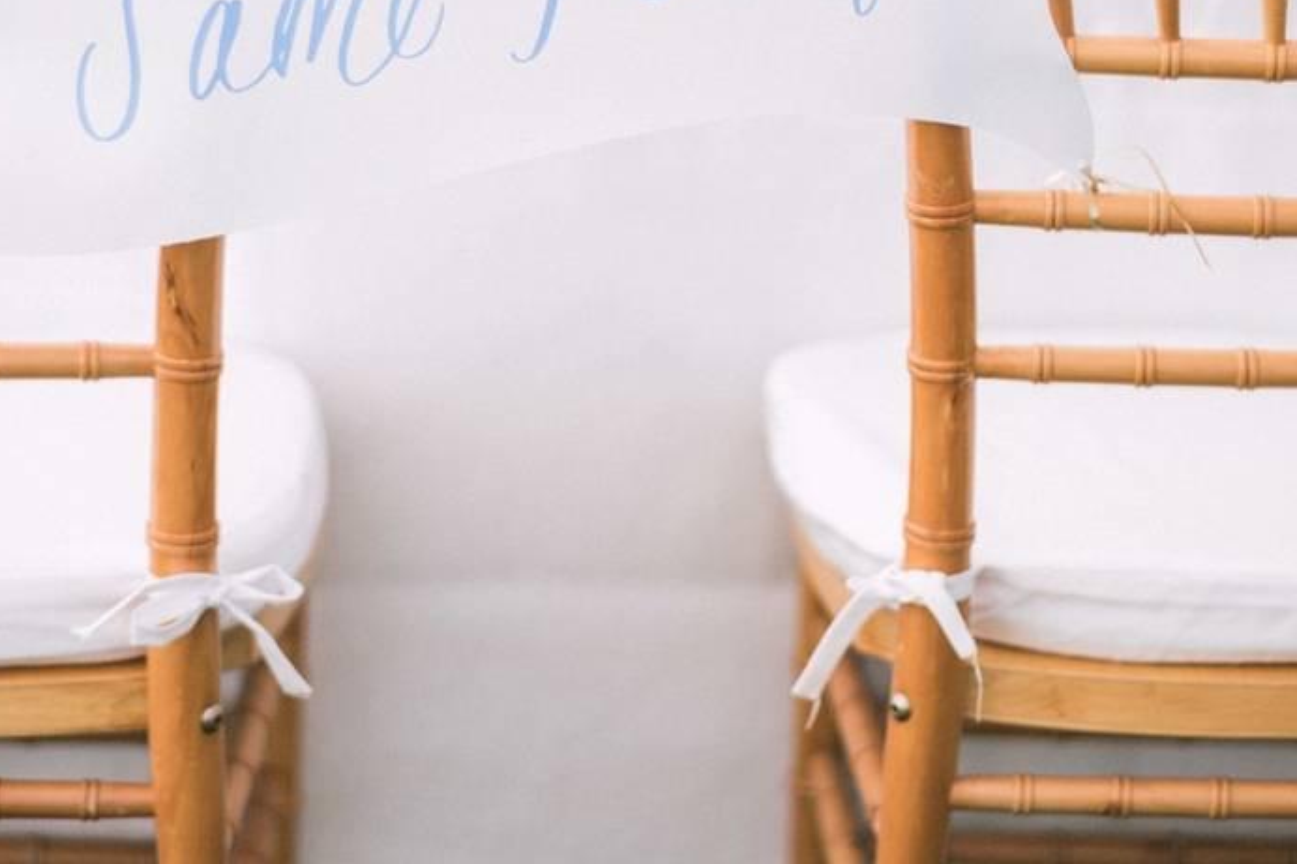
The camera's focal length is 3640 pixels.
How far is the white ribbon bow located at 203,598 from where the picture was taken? Approximately 6.3 ft.
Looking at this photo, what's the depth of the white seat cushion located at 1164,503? Approximately 6.6 ft.
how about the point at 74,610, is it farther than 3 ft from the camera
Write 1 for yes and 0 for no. 1
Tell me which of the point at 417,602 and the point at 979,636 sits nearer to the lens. The point at 979,636.
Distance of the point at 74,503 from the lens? Approximately 6.6 ft.
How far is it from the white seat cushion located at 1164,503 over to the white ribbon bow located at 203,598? Approximately 1.8 ft.
